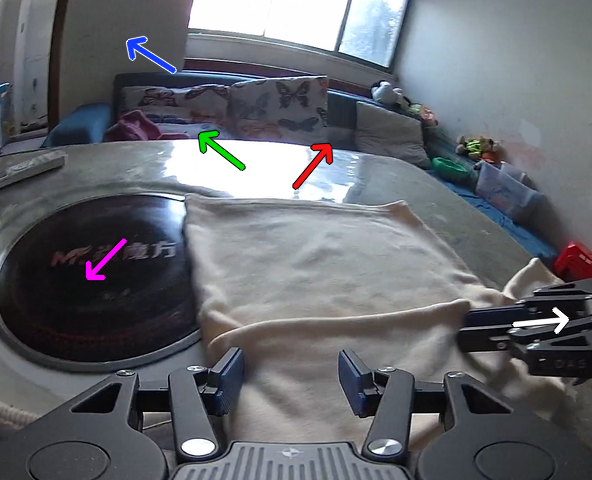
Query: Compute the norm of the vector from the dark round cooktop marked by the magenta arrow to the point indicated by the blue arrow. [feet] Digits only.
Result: 6
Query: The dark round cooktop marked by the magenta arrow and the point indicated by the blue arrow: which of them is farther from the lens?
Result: point indicated by the blue arrow
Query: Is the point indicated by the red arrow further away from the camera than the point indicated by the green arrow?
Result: yes
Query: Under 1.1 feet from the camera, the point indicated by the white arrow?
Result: yes
